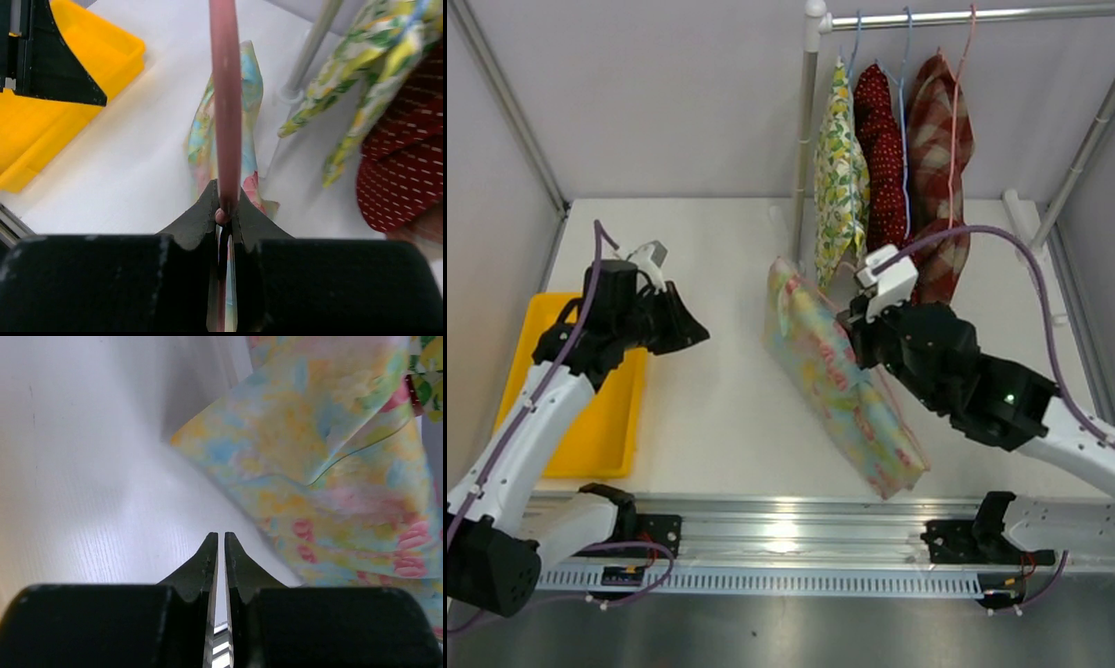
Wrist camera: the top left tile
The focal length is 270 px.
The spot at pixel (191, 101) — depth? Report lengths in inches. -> 22.8 in or so.
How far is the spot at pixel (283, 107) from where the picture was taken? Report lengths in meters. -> Close to 0.559 m.
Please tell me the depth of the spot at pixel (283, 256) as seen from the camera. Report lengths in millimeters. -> It's 37 mm away.
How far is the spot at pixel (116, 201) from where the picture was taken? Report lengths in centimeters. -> About 48.5 cm from the camera.
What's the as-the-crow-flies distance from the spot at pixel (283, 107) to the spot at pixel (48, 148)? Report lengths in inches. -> I'd say 18.2 in.
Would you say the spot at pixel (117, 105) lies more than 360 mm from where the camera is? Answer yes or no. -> Yes.
